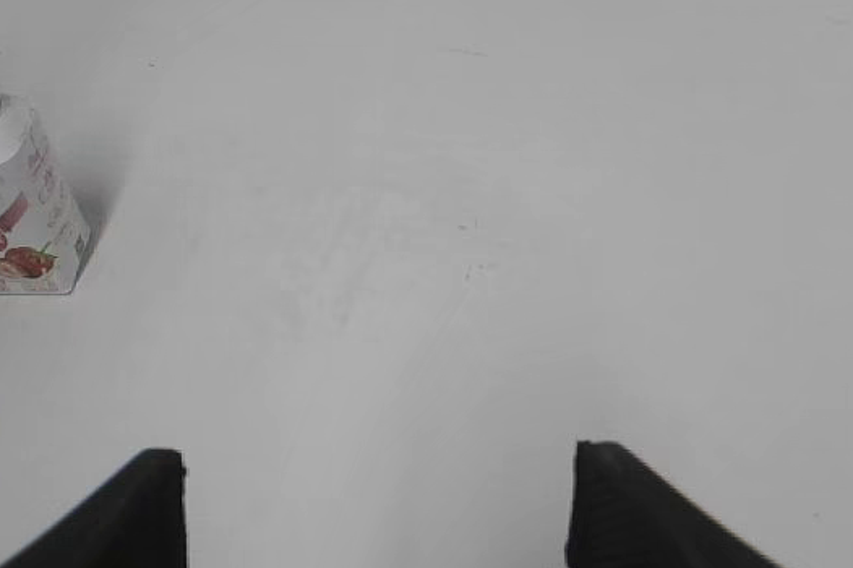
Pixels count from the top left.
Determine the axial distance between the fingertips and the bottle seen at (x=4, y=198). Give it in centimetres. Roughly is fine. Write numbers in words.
Twenty-nine centimetres.
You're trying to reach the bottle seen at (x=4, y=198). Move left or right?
Left.
